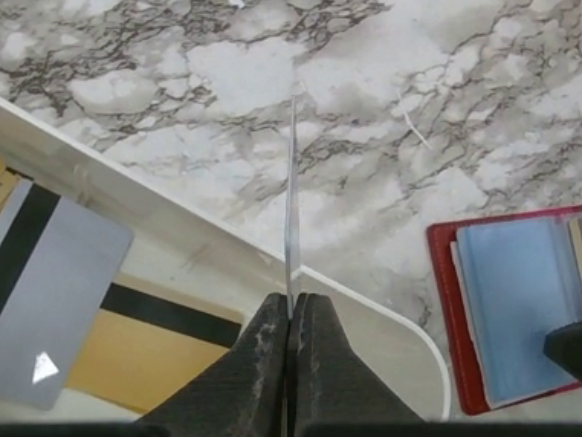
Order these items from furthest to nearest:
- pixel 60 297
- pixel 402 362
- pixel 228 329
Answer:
1. pixel 228 329
2. pixel 60 297
3. pixel 402 362

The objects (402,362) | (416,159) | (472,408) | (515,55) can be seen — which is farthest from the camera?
(515,55)

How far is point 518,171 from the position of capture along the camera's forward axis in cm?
38.7

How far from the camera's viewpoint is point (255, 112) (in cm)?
34.5

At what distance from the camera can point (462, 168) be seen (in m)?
0.376

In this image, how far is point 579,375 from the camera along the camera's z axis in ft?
0.993

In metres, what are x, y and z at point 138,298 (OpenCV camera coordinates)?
(-0.069, 0.036, 0.305)

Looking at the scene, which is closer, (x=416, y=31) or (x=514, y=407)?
(x=514, y=407)

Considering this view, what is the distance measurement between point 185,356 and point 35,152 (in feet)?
0.365

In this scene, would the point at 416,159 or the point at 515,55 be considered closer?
the point at 416,159

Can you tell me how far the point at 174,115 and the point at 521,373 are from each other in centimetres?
22.6

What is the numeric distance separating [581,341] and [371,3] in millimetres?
218

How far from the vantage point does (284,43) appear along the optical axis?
359 mm

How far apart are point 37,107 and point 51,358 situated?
11.6 centimetres

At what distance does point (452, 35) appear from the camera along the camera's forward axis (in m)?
0.394

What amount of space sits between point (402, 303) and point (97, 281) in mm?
153

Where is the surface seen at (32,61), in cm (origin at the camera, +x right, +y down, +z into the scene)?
(-12.1, -7.3, 31.8)

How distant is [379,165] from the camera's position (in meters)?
0.360

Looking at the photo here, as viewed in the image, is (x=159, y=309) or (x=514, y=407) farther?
(x=514, y=407)

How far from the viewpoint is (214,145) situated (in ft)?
1.100

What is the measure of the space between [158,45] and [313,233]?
0.404 feet

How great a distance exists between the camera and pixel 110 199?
10.84 inches

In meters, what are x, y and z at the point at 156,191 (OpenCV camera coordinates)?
(-0.048, -0.010, 0.242)
